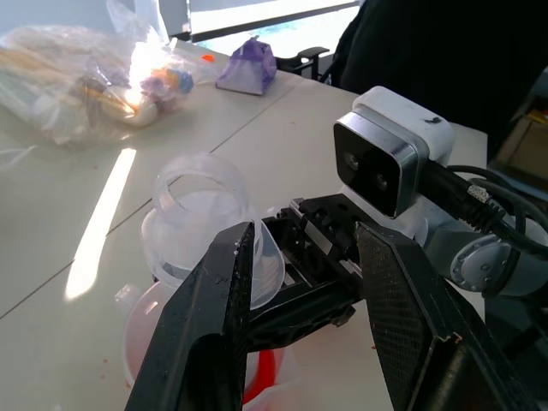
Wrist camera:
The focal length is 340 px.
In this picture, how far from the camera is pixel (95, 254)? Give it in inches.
Roughly 13.7 inches.
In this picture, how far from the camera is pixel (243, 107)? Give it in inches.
Roughly 24.4 inches.
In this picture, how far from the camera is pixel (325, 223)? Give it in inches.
Roughly 6.6 inches.
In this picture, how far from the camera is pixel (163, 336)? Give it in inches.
Roughly 2.5 inches.
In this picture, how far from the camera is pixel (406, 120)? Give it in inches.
Roughly 5.5 inches.
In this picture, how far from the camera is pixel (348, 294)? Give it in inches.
Roughly 6.1 inches.
